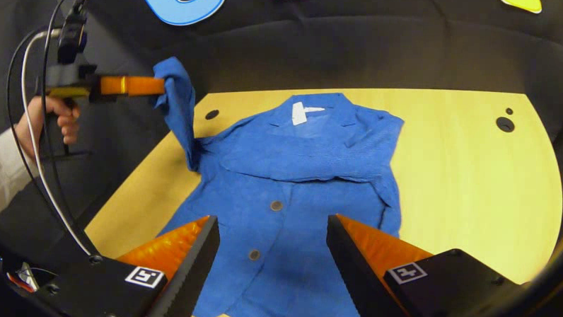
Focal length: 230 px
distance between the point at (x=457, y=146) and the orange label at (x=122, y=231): No orange label visible.
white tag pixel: (x=300, y=112)
